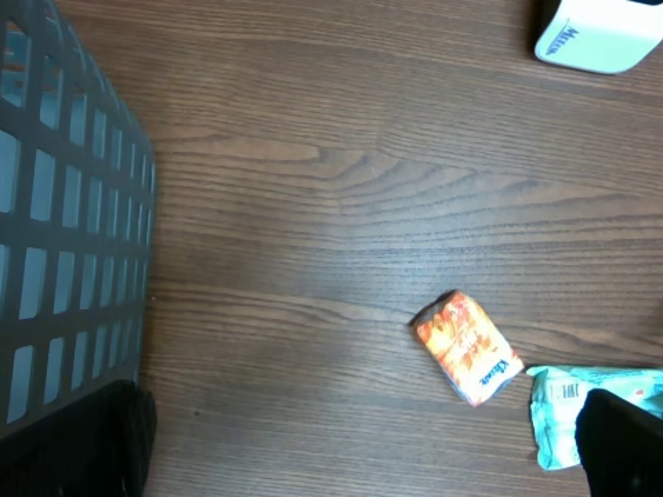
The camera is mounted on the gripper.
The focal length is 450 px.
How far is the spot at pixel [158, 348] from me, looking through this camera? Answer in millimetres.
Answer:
I'd say 355 millimetres.
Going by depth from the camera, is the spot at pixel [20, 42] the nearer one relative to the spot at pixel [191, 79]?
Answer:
Yes
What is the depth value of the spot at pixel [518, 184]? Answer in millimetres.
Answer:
Approximately 371 millimetres.
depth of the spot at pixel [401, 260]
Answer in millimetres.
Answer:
Close to 364 millimetres.
